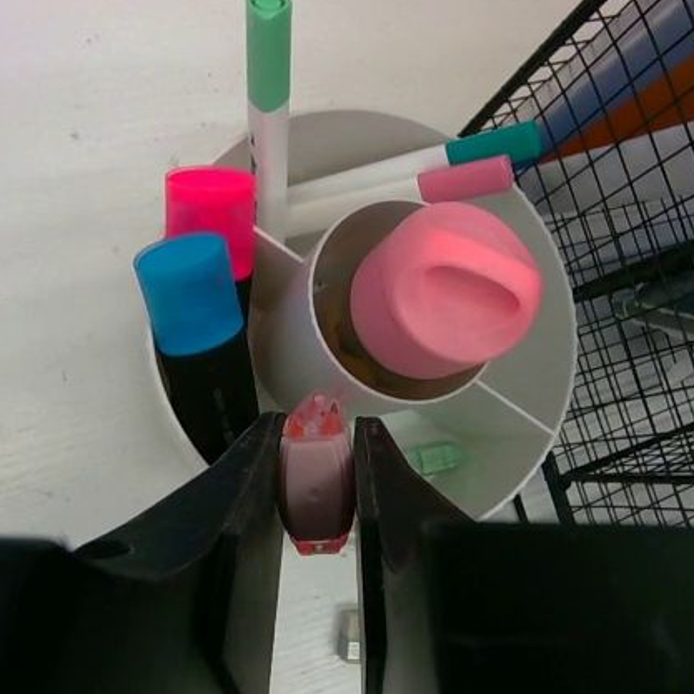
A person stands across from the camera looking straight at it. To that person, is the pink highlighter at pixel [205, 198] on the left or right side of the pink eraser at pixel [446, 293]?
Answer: right
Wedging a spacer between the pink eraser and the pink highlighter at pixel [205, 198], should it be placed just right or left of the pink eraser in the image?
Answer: left
